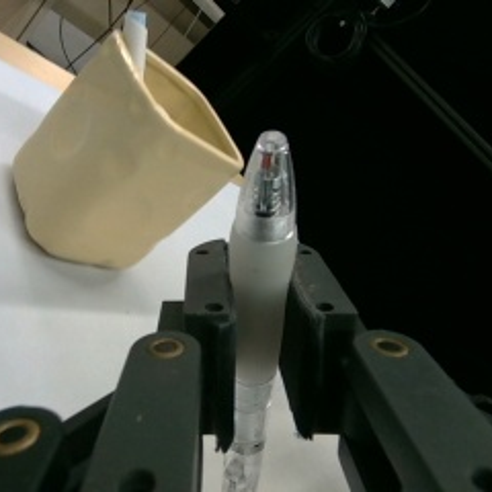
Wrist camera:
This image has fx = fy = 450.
Q: A list sorted from nearest to farthest from the camera puts the beige square cup near (128,158) before the frosted grey pen near (263,242). Is that order wrong or correct? Return JSON.
A: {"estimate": "wrong"}
Q: If the beige square cup near (128,158) and the frosted grey pen near (263,242) were accidentally swapped, on which side of the frosted grey pen near (263,242) would the beige square cup near (128,158) then be, left or right? Return JSON.
A: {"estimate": "right"}
Q: Someone says the frosted grey pen near (263,242) is farther from the camera than the beige square cup near (128,158). Are they right? Return JSON.
A: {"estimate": "no"}
Q: A card covers exactly one half of the image, right or left. Which half must it be if the beige square cup near (128,158) is hidden? Return JSON.
A: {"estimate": "left"}
